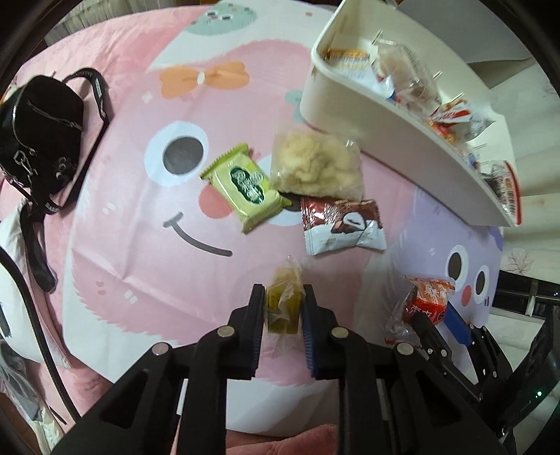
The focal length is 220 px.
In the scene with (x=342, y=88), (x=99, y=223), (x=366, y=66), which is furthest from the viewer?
(x=99, y=223)

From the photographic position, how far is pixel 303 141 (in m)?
0.16

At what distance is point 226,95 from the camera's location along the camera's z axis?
0.615ft

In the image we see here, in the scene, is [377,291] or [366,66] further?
[377,291]

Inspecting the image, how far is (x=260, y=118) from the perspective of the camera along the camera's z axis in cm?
19.2

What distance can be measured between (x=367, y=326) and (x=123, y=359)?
27.5 cm

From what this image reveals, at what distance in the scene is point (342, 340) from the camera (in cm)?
7.0

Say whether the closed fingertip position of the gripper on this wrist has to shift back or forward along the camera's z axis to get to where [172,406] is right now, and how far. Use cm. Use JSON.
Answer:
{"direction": "back", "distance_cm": 8.4}

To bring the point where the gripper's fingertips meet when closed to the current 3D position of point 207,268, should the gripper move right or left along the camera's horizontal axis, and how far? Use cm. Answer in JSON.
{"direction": "left", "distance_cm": 6.3}

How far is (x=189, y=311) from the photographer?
179 mm

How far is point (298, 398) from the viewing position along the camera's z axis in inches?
7.55

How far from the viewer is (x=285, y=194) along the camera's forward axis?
191 mm

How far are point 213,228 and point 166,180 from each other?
0.219 ft

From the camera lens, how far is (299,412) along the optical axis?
0.19 m

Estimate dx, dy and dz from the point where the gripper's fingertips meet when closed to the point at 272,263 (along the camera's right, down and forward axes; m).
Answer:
(-0.005, -0.012, 0.060)

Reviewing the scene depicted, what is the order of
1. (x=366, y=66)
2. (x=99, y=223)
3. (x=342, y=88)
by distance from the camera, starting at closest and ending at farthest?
1. (x=342, y=88)
2. (x=366, y=66)
3. (x=99, y=223)

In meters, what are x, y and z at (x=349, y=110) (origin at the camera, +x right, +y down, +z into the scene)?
(0.056, -0.101, 0.144)

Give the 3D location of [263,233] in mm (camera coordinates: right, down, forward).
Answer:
(-14, -3, 190)

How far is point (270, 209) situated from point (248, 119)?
0.10 meters

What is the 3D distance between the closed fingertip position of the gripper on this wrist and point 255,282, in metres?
0.06

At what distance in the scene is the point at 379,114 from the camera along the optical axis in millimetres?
132

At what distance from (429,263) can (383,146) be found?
0.15 meters

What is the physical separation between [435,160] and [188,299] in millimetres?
259

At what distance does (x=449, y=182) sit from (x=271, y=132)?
0.19 meters

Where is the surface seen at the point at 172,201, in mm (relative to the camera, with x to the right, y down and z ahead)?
(-98, -33, 179)

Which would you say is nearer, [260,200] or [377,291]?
[260,200]
